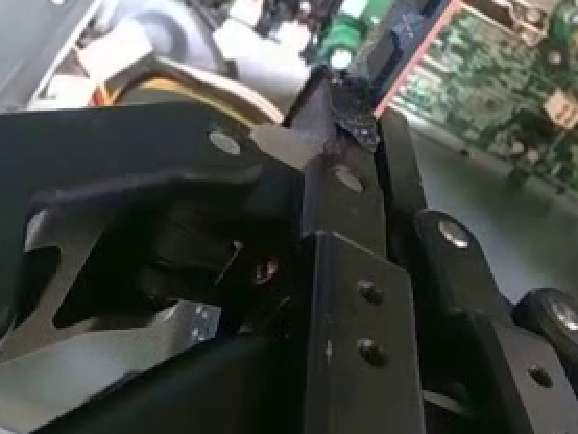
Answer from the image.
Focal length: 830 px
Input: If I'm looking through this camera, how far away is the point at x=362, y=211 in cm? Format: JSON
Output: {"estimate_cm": 11.7}
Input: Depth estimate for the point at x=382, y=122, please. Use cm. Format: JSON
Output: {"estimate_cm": 15.0}
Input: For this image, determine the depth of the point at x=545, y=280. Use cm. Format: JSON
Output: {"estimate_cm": 30.3}
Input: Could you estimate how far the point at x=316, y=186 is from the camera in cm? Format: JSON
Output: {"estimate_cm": 11.6}
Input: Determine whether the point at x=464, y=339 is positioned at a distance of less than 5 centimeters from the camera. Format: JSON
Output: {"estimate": false}
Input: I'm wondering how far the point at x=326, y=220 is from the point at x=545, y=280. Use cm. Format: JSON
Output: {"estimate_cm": 21.5}
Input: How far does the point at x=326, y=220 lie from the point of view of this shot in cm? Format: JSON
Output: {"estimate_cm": 10.9}
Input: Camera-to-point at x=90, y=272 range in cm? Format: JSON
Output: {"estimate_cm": 10.4}
